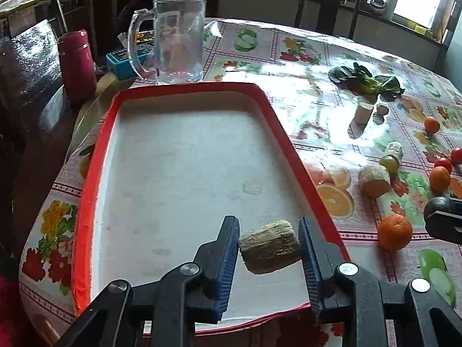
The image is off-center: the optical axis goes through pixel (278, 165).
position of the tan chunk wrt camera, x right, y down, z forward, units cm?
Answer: [0.1, 4.0, 10.9]
